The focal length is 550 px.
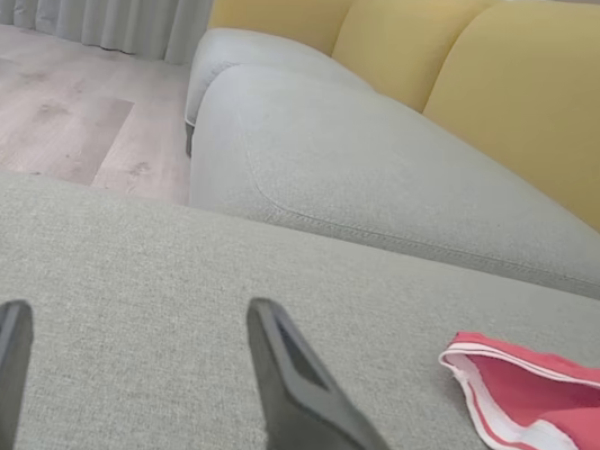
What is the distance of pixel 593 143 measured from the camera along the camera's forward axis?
1100 mm

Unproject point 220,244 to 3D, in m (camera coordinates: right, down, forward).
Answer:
(-0.056, 0.014, 0.398)

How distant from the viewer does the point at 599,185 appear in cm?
105.7

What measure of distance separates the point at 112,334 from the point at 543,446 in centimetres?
19.3

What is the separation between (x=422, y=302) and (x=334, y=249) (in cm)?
8.6

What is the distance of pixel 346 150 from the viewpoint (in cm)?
86.6

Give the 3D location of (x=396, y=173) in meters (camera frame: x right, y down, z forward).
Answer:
(0.124, -0.067, 0.817)

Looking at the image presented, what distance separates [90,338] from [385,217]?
497mm

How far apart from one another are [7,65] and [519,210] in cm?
228.7

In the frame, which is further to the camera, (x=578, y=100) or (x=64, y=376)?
(x=578, y=100)

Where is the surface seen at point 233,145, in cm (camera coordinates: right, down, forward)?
(-10.5, -12.7, 90.8)

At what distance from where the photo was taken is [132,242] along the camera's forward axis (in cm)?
35.5

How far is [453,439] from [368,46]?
224.4 cm

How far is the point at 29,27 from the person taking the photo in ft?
11.07

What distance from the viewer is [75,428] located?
20.2cm

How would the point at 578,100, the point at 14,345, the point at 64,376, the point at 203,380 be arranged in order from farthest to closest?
the point at 578,100
the point at 203,380
the point at 64,376
the point at 14,345

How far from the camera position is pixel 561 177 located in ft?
3.75

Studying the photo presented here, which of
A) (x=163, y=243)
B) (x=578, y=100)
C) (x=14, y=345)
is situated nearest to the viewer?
(x=14, y=345)

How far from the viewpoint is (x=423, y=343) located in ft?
1.15

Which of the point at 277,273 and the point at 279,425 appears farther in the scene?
the point at 277,273

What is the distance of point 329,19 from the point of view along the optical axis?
112.08 inches

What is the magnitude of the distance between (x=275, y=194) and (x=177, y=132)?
1498mm

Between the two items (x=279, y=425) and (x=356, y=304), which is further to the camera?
(x=356, y=304)
